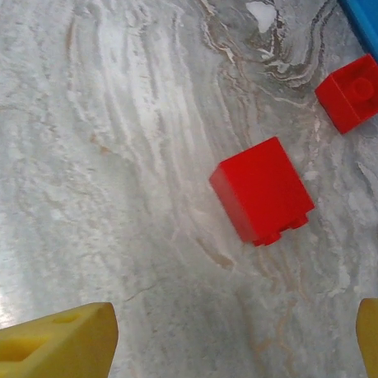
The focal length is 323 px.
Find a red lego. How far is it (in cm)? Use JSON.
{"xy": [262, 190], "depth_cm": 14.5}
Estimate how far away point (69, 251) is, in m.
0.151
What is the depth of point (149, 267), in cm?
15.8
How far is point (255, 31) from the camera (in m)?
0.195
